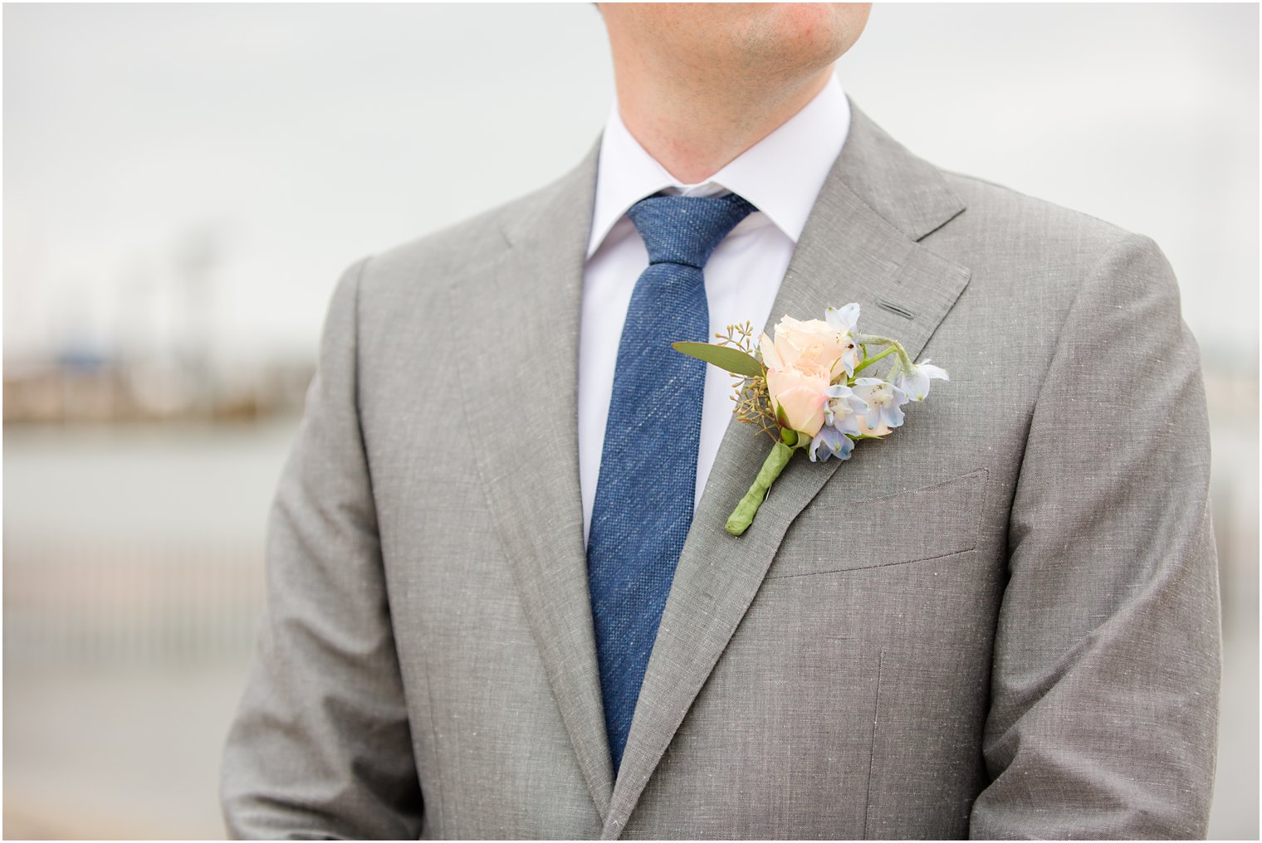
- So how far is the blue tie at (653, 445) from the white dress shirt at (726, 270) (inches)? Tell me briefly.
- About 4.7 inches.
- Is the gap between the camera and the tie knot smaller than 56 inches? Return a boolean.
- True
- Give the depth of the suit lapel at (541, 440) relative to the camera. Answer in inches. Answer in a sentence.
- I'd estimate 38.6 inches.
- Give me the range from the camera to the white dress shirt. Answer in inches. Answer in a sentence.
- Its depth is about 39.5 inches.
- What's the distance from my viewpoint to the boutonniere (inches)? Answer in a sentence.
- It's 34.9 inches away.
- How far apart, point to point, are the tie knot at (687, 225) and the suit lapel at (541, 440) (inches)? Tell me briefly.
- Roughly 5.9 inches in a straight line.
